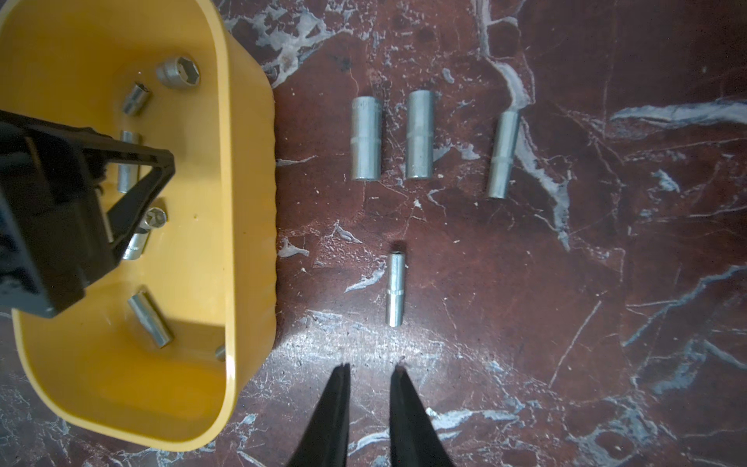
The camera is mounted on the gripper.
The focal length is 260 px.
Toward which side of the frame must the thin socket @ column 418, row 164 be moved to get to the short socket @ column 177, row 73? Say left or right. Answer: left
robot gripper, avoid the short socket @ column 177, row 73: which vertical image direction? Answer: down
To bring the short socket @ column 177, row 73 over to the thin socket @ column 418, row 164, does the robot need to move it down or up in the image? Answer: down
Is it true that advancing the gripper 4 cm would make its fingertips undershoot the thin socket @ column 418, row 164? Answer: yes
